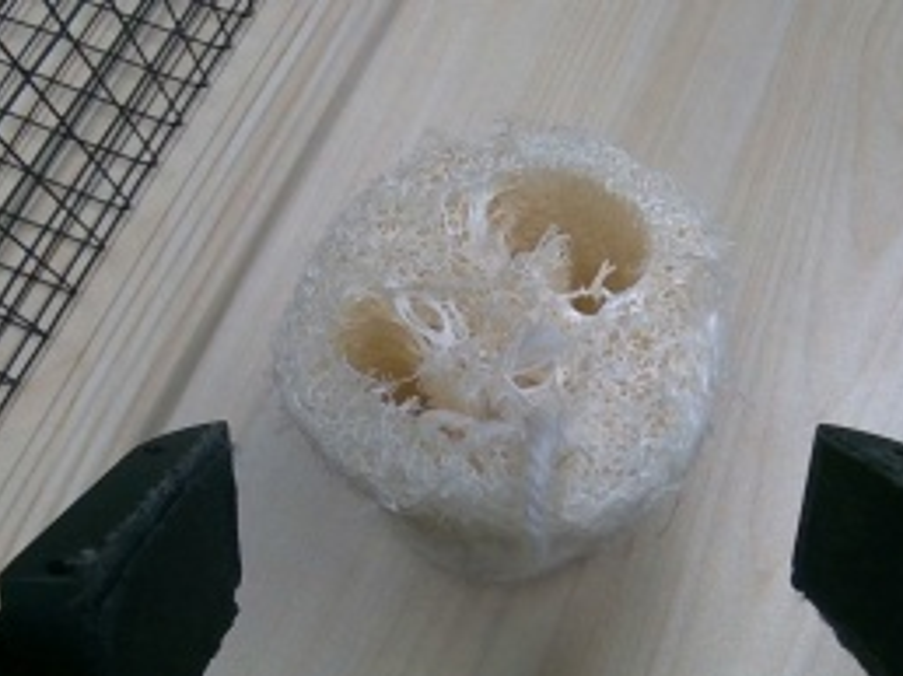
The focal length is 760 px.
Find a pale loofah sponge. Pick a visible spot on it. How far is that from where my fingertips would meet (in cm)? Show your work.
Where the fingertips would meet: pixel (516, 471), depth ≈ 11.4 cm
Pale loofah sponge: pixel (498, 334), depth ≈ 9.9 cm
Ahead = object depth − fingertip depth = 9.9 − 11.4 = -1.5 cm
Right of the fingertips ≈ -0.4 cm
Down from the fingertips ≈ -1.9 cm
Distance = √(ahead² + right² + down²) = √((-1.5)² + (-0.4)² + (-1.9)²) = 2.5 cm
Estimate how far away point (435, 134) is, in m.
0.199
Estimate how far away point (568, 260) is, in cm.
10.7
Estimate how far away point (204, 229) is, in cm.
19.5
